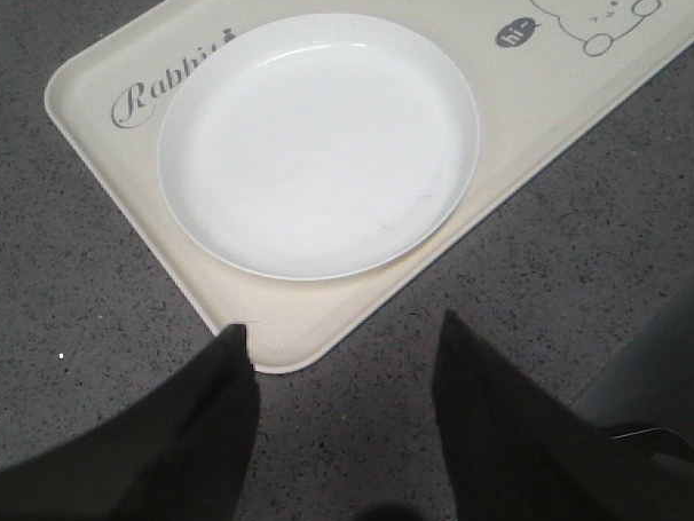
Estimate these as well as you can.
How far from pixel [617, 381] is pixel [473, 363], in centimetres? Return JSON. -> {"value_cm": 20.2}
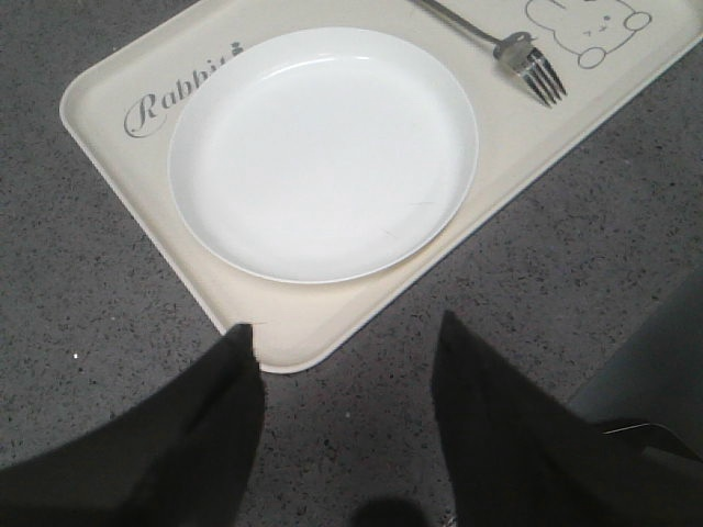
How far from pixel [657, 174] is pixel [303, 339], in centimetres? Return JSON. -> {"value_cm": 22.3}
